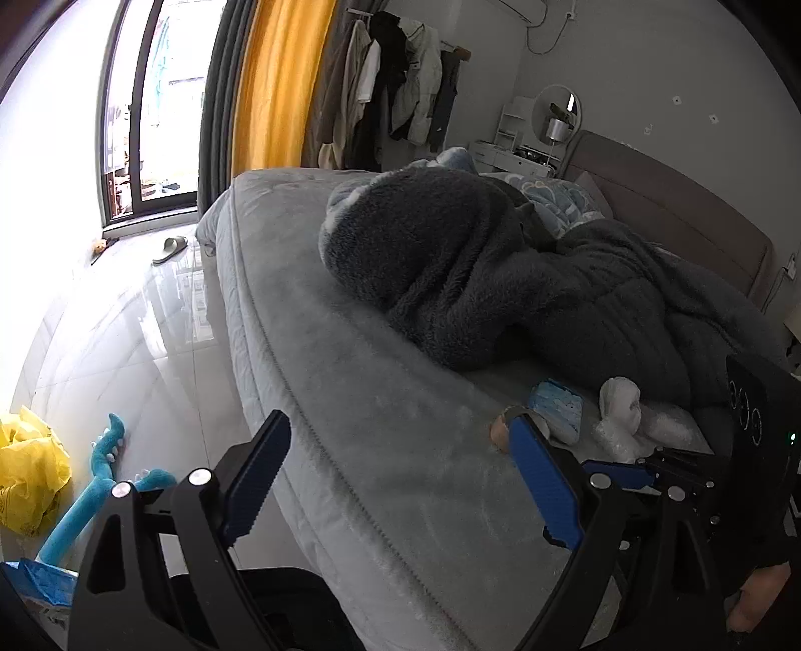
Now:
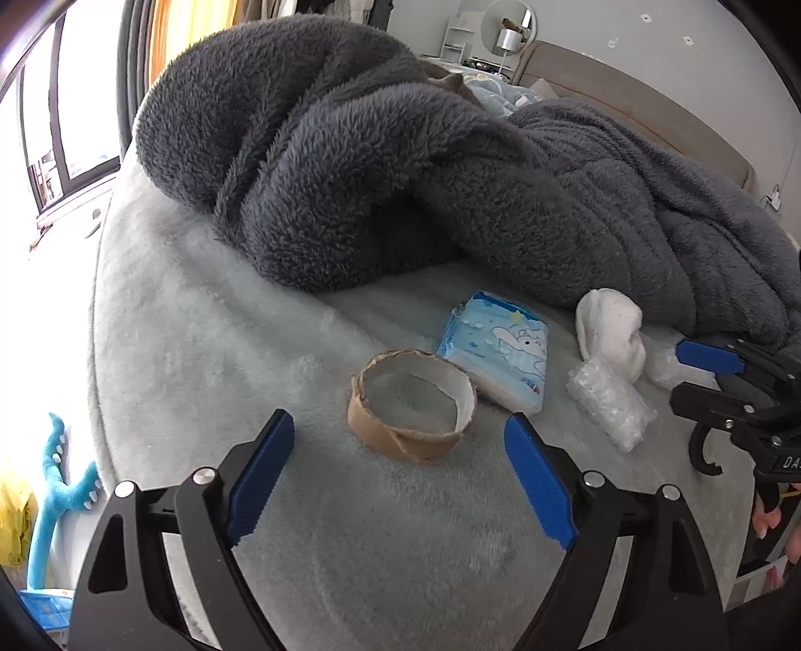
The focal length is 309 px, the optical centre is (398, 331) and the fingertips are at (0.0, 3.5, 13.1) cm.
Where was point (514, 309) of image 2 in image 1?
[565, 389]
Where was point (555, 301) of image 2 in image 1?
[588, 385]
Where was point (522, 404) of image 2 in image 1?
[569, 437]
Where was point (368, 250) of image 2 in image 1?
[494, 351]
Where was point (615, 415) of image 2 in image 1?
[617, 448]
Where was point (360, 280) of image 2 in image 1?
[484, 366]
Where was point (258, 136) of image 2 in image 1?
[437, 270]
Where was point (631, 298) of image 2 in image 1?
[635, 382]
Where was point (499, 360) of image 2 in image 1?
[557, 415]
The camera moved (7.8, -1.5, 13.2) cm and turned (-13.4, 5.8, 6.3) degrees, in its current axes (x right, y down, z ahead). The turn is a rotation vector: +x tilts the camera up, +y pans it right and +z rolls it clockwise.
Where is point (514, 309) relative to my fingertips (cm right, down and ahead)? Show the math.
Same point in image 1: (565, 389)
Lens distortion: too large to triangulate
Depth by eye ≈ 17.8 cm
Right of the camera ≈ 7.1 cm
Down from the camera ≈ -1.3 cm
Offset = (right, down, depth) - fingertips = (7.1, -1.3, 17.8) - (0.0, 3.5, 13.1) = (7.1, -4.8, 4.7) cm
Between the fingers? no
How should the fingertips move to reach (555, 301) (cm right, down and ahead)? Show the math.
Same point in image 1: (588, 385)
Lens distortion: too large to triangulate
Depth by eye ≈ 20.2 cm
Right of the camera ≈ 11.4 cm
Down from the camera ≈ -2.2 cm
Offset = (right, down, depth) - fingertips = (11.4, -2.2, 20.2) - (0.0, 3.5, 13.1) = (11.4, -5.7, 7.1) cm
Between the fingers? no
